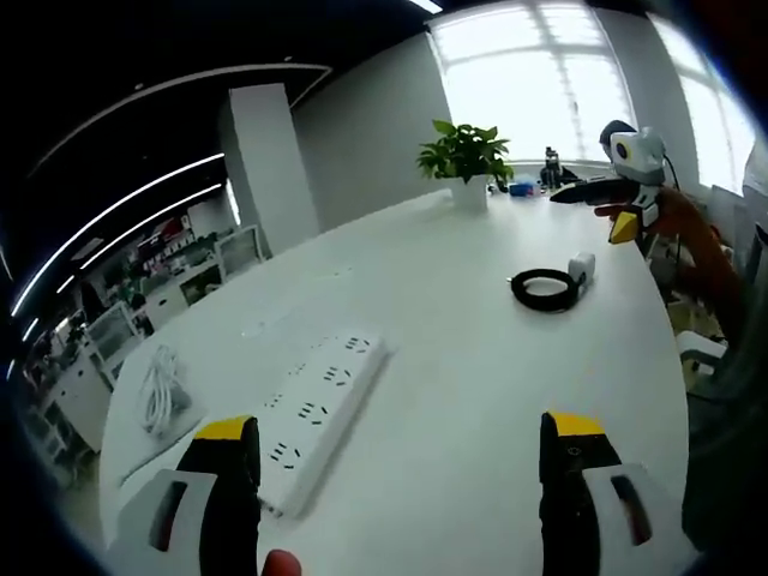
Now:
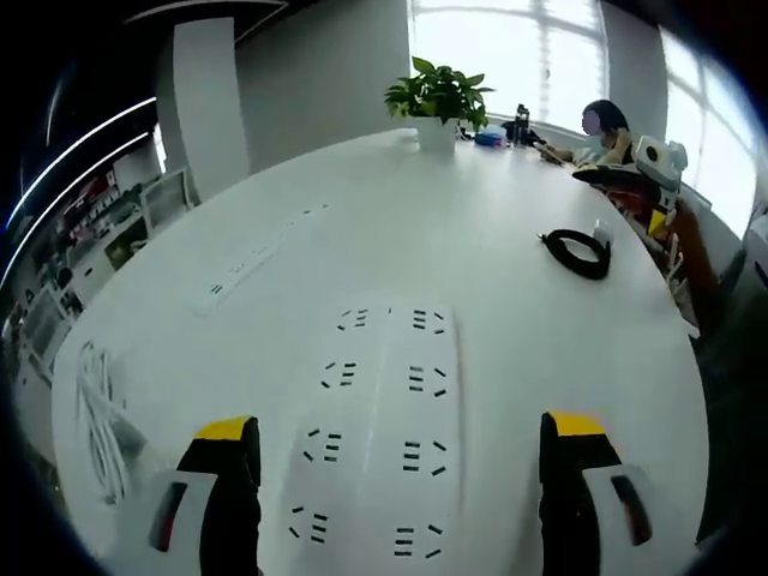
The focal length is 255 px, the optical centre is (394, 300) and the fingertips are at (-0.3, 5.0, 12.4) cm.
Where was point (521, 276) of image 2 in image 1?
[487, 319]
